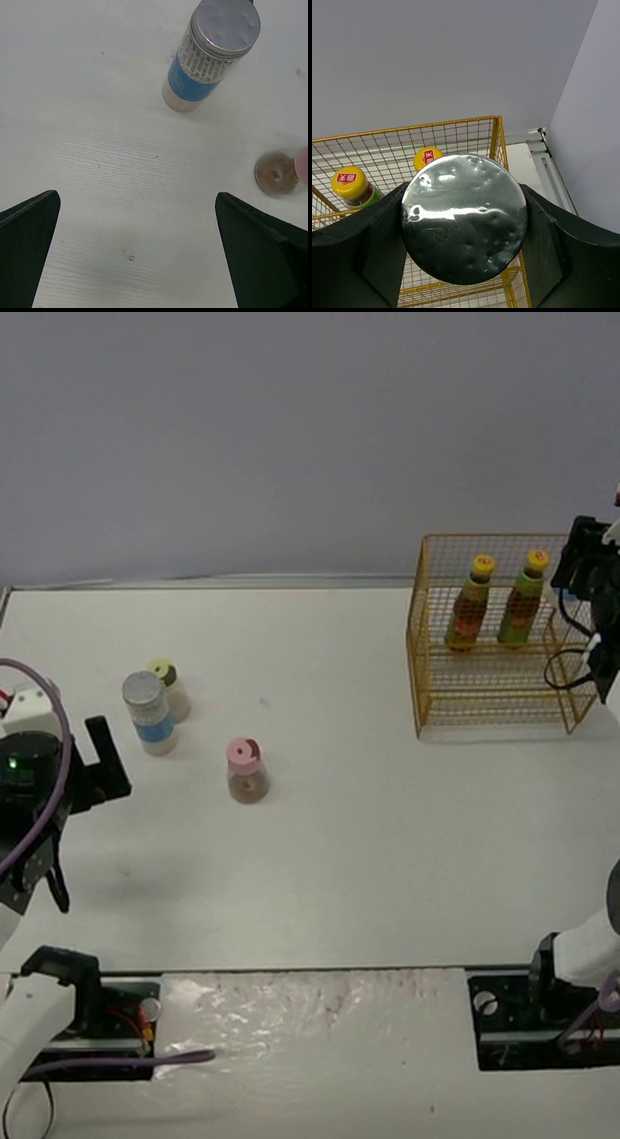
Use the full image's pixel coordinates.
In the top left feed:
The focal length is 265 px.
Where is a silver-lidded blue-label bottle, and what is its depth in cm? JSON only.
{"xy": [210, 54], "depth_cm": 22.2}
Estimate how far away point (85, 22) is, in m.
0.359
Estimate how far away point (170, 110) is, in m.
0.354
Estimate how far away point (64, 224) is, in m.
0.318
